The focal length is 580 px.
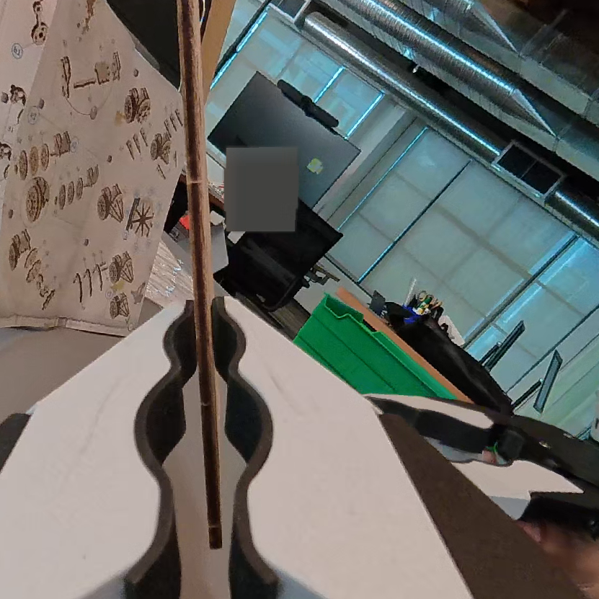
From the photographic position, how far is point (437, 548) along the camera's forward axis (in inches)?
2.89

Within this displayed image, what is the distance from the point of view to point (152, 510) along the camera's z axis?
2.87 inches

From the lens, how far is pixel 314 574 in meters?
0.07

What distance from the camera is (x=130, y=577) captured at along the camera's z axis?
0.06 metres

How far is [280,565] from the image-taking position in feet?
0.22

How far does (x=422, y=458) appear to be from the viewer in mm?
88

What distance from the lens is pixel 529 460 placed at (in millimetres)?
327

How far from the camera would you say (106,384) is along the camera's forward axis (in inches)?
3.80

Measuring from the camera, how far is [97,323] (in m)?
0.36
